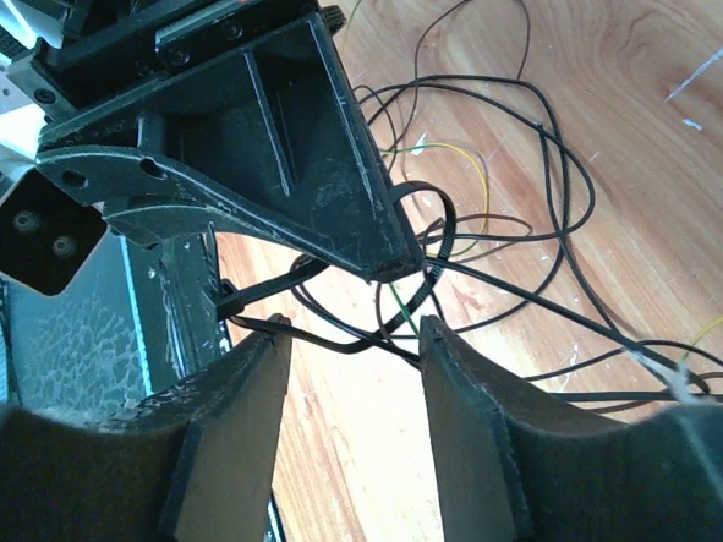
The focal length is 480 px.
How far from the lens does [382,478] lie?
1.016ft

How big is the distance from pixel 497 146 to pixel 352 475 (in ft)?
0.777

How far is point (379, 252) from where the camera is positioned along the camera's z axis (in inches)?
4.42

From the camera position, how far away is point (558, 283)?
26.6 centimetres

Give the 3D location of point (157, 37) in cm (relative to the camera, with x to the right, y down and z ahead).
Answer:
(-5.9, -6.7, 13.4)

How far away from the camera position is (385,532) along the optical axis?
30.2 centimetres

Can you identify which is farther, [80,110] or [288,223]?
[80,110]

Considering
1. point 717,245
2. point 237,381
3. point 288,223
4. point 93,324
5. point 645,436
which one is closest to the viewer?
point 645,436

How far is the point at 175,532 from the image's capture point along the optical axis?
6.5 cm

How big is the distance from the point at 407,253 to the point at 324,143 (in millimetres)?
41

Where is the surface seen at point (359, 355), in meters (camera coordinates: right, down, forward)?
(-0.002, 0.059, 0.336)

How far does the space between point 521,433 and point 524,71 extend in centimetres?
29.0

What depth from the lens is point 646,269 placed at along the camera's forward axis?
0.794 ft

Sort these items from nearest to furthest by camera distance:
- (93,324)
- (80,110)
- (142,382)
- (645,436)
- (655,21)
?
1. (645,436)
2. (80,110)
3. (655,21)
4. (142,382)
5. (93,324)

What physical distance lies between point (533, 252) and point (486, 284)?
0.034 m

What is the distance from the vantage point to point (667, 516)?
0.039m

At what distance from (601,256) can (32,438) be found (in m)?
0.268

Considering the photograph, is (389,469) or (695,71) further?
(389,469)

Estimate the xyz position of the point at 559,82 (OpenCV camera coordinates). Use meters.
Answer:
(0.119, -0.113, 0.284)

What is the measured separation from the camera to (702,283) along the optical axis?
227 millimetres

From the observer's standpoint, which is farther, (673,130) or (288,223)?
(673,130)

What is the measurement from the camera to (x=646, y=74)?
0.841 feet

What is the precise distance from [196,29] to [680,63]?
248 millimetres
